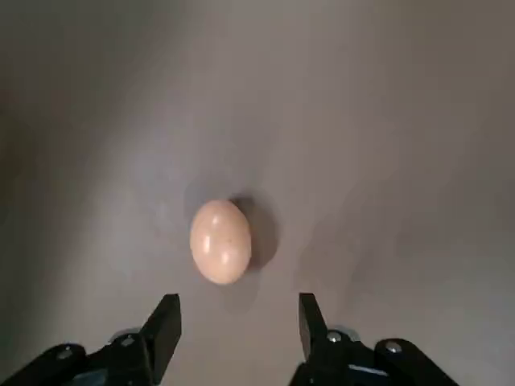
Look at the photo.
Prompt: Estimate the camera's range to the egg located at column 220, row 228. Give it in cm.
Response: Depth: 20.8 cm.

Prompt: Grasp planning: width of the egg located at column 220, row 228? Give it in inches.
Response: Just about 1.7 in.

